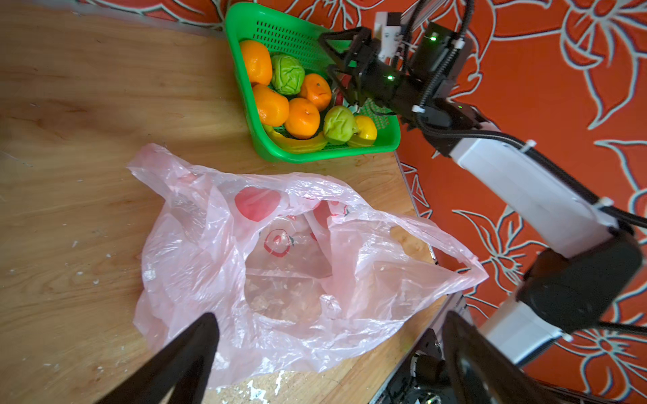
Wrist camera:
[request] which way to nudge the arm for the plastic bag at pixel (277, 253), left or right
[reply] Looks like left.
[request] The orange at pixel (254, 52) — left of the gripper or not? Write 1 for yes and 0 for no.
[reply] 1
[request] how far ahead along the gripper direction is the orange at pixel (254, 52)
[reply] 40.3 cm from the fingertips.
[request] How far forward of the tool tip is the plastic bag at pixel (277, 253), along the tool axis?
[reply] Estimated 23.2 cm.
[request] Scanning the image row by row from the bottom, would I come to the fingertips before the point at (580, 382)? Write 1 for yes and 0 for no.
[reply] 0.
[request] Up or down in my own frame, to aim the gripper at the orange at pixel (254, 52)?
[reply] To aim directly at the orange at pixel (254, 52), the end effector must shift, in its own frame, up.
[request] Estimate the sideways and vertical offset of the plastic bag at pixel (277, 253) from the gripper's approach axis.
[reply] Move the gripper 8.0 cm to the left and 16.0 cm down.
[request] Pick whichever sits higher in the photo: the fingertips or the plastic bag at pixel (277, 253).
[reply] In the photo, the plastic bag at pixel (277, 253) appears higher than the fingertips.
